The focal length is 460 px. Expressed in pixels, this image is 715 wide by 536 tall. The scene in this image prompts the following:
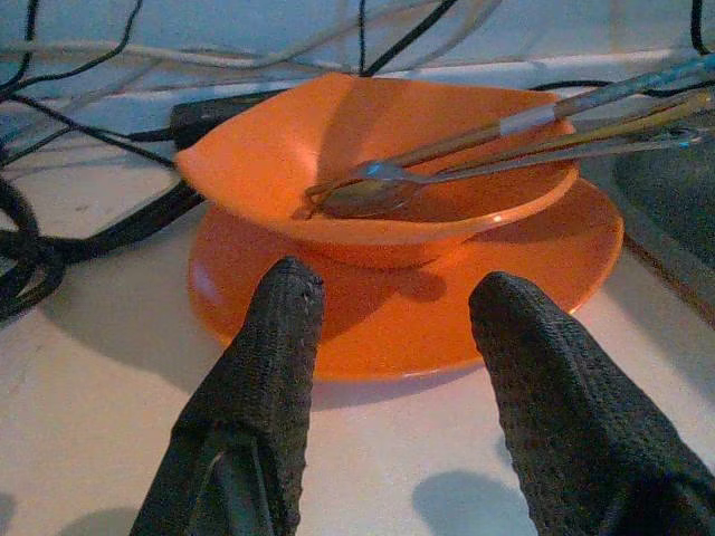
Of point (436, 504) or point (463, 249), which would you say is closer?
point (436, 504)

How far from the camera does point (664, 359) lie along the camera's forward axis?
19.7cm

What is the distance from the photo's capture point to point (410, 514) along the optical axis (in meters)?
0.150

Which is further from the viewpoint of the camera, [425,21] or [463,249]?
[425,21]

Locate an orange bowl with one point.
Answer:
(385, 125)

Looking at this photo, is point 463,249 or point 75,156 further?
point 75,156

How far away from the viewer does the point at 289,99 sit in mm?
280

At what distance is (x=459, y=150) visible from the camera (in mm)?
249

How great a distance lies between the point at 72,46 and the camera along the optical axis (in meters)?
0.343

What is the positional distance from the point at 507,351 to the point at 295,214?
180 millimetres

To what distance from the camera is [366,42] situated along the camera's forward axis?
0.367m

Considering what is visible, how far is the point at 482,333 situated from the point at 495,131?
16.7 centimetres

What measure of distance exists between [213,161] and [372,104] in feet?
0.399

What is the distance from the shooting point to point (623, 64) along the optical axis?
1.374ft

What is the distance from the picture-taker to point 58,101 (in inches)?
14.03

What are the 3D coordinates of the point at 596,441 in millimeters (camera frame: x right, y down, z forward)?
(31, 22, 59)

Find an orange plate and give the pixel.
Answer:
(448, 316)

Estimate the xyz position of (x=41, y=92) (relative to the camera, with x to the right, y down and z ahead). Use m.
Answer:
(-0.248, -0.144, 0.352)

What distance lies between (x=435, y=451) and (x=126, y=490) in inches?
4.32

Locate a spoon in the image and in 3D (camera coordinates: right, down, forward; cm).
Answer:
[369,192], at (0.5, -4.6, 25.3)
